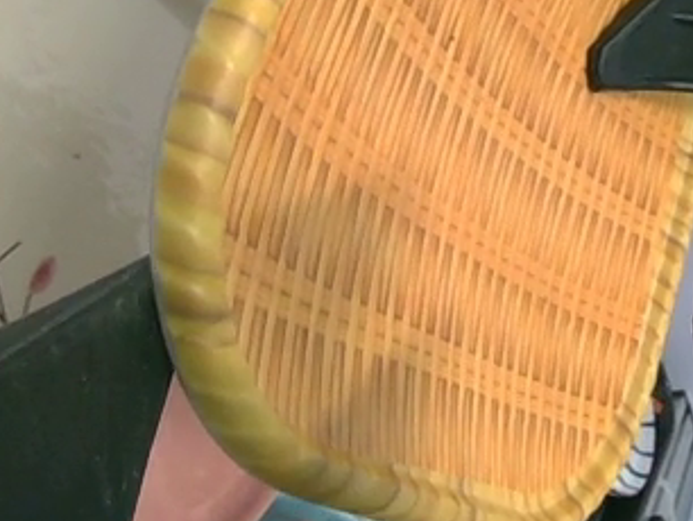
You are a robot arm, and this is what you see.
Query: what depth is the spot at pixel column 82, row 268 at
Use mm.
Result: 271 mm
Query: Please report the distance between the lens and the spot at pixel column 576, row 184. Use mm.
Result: 250 mm
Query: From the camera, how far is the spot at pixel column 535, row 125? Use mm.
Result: 234 mm
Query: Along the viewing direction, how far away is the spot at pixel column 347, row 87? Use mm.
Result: 175 mm
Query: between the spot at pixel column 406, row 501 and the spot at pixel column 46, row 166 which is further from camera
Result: The spot at pixel column 46, row 166
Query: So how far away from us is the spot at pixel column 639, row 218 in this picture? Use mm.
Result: 271 mm
